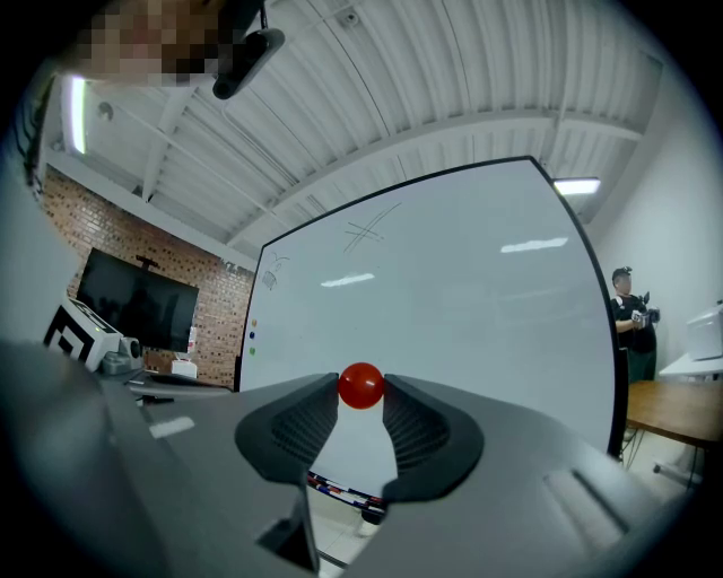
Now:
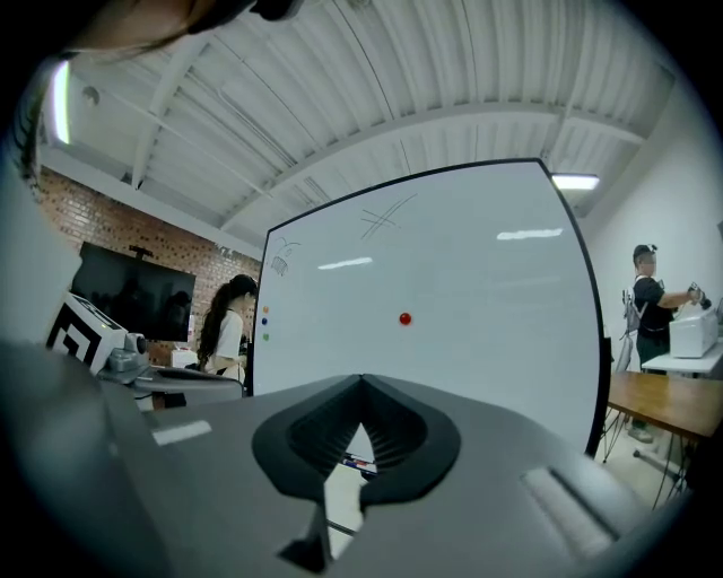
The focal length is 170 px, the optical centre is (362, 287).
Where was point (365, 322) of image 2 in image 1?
[343, 339]
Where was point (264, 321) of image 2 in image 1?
[252, 334]
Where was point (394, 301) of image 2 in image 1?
[374, 317]
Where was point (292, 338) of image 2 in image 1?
[274, 353]
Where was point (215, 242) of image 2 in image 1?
[220, 257]
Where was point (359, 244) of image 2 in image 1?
[342, 257]
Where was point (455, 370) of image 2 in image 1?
hidden
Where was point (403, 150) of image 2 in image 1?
[401, 165]
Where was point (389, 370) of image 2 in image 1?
hidden
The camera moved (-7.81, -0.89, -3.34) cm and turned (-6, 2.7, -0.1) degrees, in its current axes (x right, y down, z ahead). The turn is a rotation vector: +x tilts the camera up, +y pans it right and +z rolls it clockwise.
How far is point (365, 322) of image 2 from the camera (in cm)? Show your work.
In image 1: (343, 339)
Lens distortion: small
Without the rotation = (343, 339) rotated by (6, -2.7, 0.1) degrees = (335, 320)
Parallax in x = 335 - 365 = -30 px
Pixels from centre = 335 - 362 = -27 px
Depth = (focal length * move right - pixels from centre * move ahead) / parallax = (170 * (-7.81) - (-27) * (-3.34)) / (-30) = (-1327.7 - 90.18) / (-30) = -1417.88 / (-30) = 47.3 cm
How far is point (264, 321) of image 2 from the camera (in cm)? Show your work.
In image 1: (252, 334)
Lens distortion: too large to triangulate
Depth by eye ~ 66.3 cm
